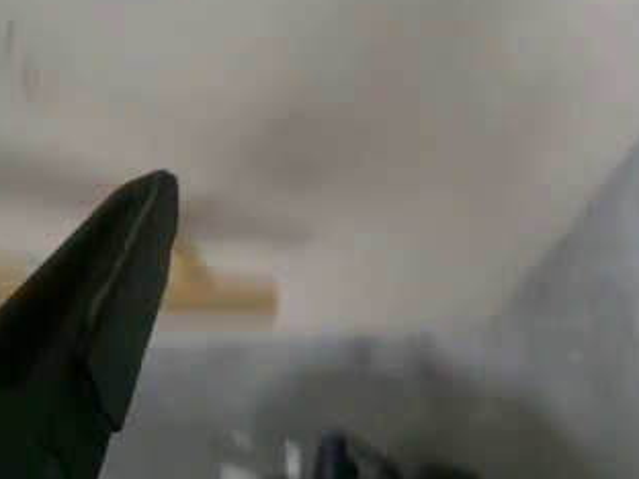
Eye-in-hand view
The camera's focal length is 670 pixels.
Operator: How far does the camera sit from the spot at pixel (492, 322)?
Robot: Looks like 28.7 inches.
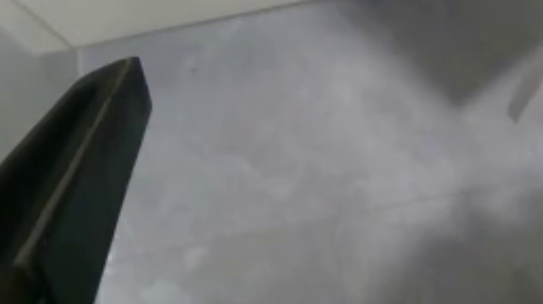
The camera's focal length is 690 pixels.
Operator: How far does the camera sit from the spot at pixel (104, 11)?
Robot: Looks like 26.3 inches.
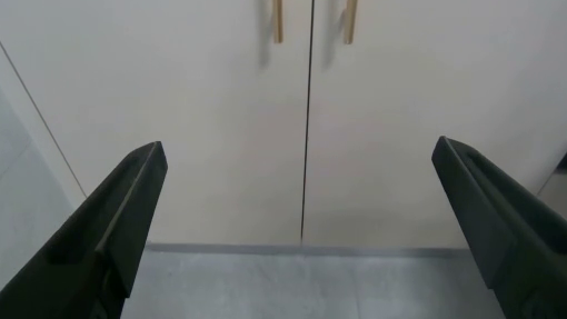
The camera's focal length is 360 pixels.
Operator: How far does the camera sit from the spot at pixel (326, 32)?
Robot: Looks like 16.9 inches.
